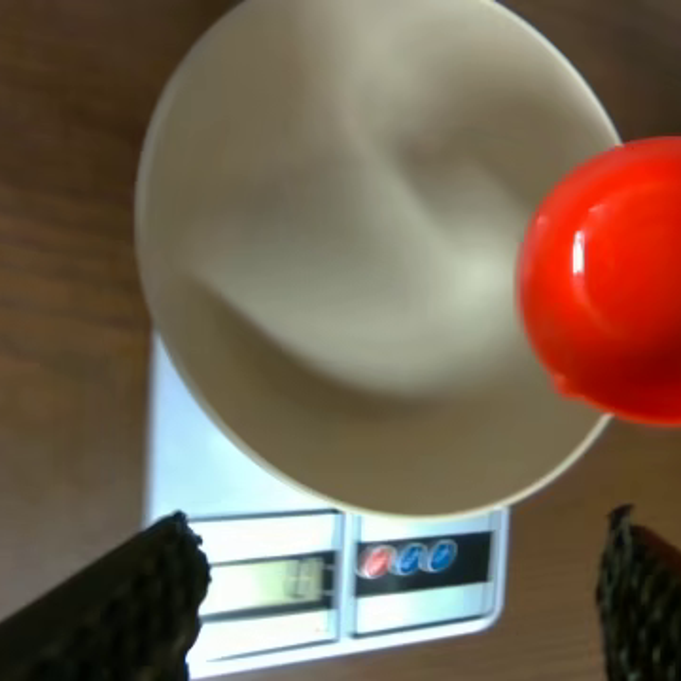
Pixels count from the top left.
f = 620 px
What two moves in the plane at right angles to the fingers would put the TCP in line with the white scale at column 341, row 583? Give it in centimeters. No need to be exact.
3 cm to the left and 13 cm down
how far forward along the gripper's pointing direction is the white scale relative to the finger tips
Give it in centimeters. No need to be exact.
11 cm
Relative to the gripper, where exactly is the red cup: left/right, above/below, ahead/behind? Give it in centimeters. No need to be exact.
6 cm to the right, 2 cm up and 6 cm forward
